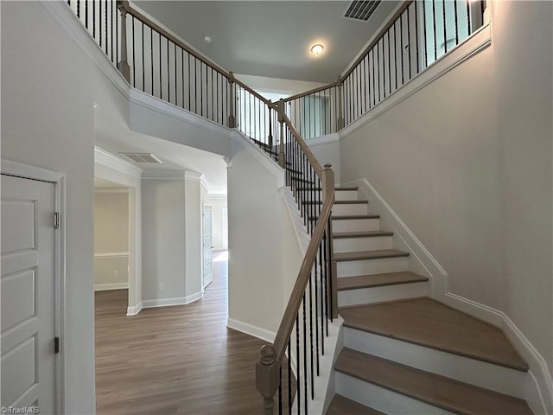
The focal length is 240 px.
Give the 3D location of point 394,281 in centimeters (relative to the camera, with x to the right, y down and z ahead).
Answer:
(107, 67, 220)

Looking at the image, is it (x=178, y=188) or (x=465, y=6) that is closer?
(x=465, y=6)

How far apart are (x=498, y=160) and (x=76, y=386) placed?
3345 mm

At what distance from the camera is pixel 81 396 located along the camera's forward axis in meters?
1.73

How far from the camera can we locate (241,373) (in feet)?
8.79

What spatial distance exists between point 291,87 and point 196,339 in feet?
18.8

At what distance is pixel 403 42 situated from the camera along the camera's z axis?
411cm

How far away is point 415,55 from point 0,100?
16.2 feet

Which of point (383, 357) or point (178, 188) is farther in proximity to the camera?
point (178, 188)

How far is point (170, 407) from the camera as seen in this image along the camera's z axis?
86.8 inches

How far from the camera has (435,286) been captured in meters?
2.23

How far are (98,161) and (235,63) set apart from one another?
144 inches

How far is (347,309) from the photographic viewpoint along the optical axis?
2.05 meters

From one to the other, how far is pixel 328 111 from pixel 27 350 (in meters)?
6.33

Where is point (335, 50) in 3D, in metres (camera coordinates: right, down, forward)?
(1.26, -3.35, 5.18)

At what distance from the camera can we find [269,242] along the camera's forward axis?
342 centimetres

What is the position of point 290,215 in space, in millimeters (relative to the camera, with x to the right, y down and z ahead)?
(167, 96, 2850)

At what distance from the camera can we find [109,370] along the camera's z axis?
2.78 meters

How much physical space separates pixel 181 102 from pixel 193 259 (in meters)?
3.19

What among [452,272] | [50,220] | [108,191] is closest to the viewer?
[50,220]

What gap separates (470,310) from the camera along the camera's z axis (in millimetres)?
1936

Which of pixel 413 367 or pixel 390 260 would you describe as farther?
pixel 390 260

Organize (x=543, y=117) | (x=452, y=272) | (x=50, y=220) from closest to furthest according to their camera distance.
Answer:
1. (x=543, y=117)
2. (x=50, y=220)
3. (x=452, y=272)
